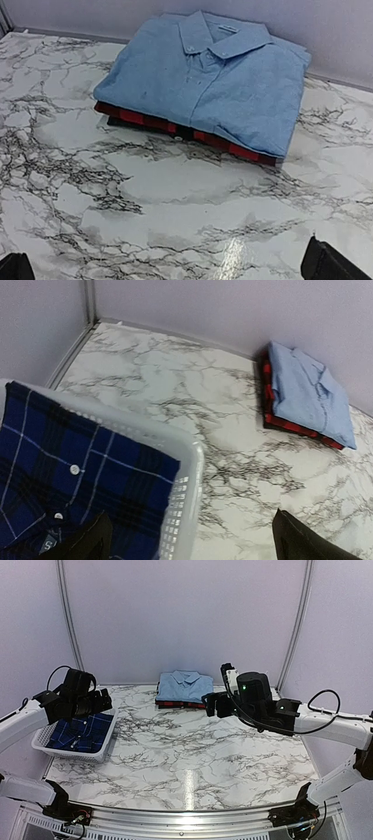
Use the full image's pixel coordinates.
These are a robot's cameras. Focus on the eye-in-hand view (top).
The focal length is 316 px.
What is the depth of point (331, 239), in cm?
31.9
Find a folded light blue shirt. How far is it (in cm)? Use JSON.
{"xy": [207, 80], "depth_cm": 41.2}
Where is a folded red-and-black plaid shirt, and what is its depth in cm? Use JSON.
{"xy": [149, 120], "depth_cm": 42.9}
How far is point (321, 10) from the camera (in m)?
0.439
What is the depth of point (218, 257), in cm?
33.0
